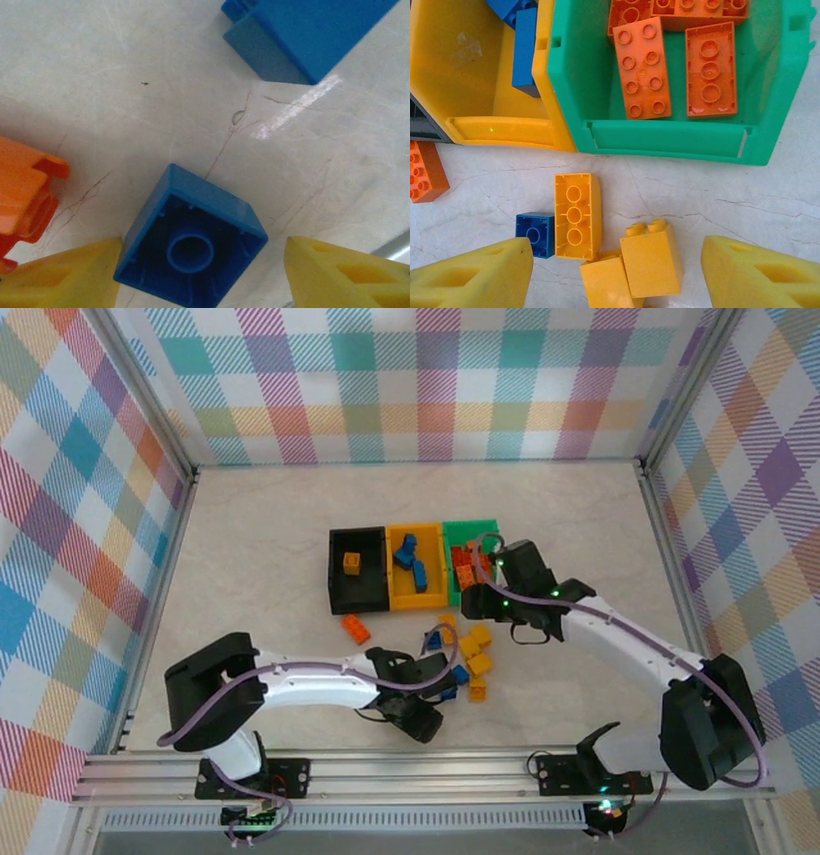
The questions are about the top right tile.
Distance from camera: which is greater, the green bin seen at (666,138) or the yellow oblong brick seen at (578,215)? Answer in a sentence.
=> In this photo, of the green bin seen at (666,138) and the yellow oblong brick seen at (578,215), the more distant one is the yellow oblong brick.
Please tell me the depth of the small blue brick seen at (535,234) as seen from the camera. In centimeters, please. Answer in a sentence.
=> The small blue brick seen at (535,234) sits 20.2 cm from the camera.
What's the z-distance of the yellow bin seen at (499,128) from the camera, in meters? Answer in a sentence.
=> In camera coordinates, the yellow bin seen at (499,128) has a depth of 0.192 m.
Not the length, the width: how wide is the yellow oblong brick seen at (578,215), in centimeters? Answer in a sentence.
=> The true width of the yellow oblong brick seen at (578,215) is 3.6 cm.
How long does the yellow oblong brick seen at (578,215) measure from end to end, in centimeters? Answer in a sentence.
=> Lengthwise, the yellow oblong brick seen at (578,215) comes in at around 6.4 cm.
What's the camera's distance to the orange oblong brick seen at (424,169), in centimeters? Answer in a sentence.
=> The camera sees the orange oblong brick seen at (424,169) at a depth of 25.3 cm.
